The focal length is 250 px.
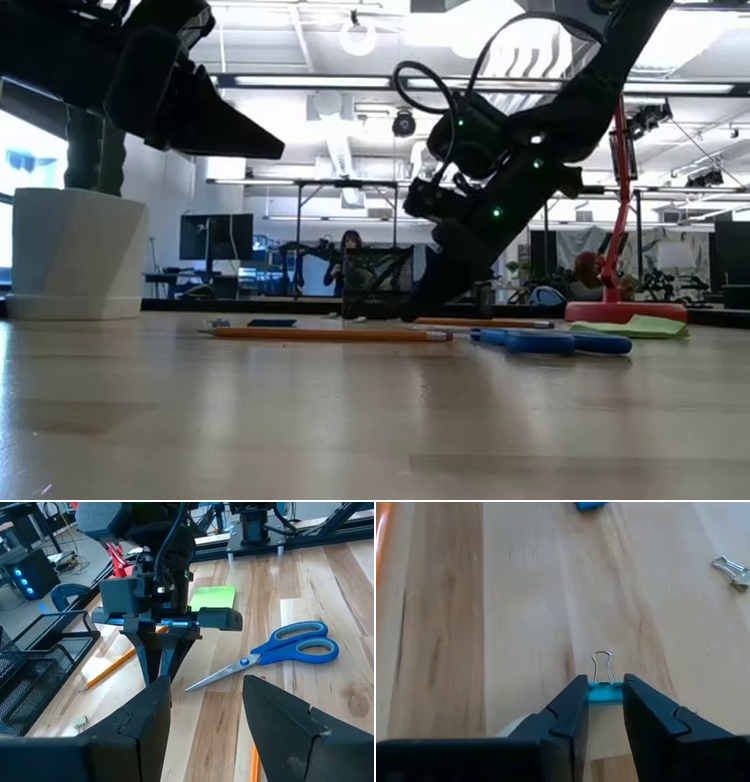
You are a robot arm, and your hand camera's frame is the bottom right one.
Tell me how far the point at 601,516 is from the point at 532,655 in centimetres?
9.9

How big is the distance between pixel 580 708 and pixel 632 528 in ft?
0.408

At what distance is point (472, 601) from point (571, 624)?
0.181 feet

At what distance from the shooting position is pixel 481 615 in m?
0.138

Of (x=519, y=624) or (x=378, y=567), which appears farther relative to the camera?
(x=378, y=567)

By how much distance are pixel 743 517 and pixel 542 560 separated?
0.128m

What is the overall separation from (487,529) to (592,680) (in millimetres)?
114

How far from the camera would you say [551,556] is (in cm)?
14.9

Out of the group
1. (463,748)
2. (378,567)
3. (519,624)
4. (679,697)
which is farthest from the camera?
(378,567)

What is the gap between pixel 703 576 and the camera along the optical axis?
13.6cm

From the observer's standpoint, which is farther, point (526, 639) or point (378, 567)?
point (378, 567)

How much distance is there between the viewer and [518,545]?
0.505 feet

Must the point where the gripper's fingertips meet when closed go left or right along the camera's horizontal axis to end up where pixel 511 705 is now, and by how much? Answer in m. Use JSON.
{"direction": "left", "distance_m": 0.043}

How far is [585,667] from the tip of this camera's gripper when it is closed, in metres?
0.018

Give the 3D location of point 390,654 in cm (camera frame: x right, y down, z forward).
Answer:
(-8.6, 0.6, 13.4)

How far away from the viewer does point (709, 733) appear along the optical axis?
58 mm

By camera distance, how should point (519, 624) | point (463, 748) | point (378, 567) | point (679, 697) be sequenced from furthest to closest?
point (378, 567) > point (519, 624) > point (679, 697) > point (463, 748)

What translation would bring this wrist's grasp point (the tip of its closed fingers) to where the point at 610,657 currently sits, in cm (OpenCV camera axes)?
(0.4, -1.1, 1.5)

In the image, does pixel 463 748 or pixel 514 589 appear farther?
pixel 514 589

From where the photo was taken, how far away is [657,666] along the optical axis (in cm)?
11.9

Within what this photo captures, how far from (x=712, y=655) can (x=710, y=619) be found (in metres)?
0.020

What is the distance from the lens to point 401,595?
0.147 meters

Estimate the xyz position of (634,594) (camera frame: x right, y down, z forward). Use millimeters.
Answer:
(39, -26, 135)

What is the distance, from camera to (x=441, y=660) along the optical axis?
0.427ft

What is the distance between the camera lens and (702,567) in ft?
0.452

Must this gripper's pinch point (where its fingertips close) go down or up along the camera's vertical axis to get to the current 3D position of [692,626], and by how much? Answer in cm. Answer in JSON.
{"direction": "up", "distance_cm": 2.7}

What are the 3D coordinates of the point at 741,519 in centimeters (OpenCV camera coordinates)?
(11.0, -7.6, 14.8)
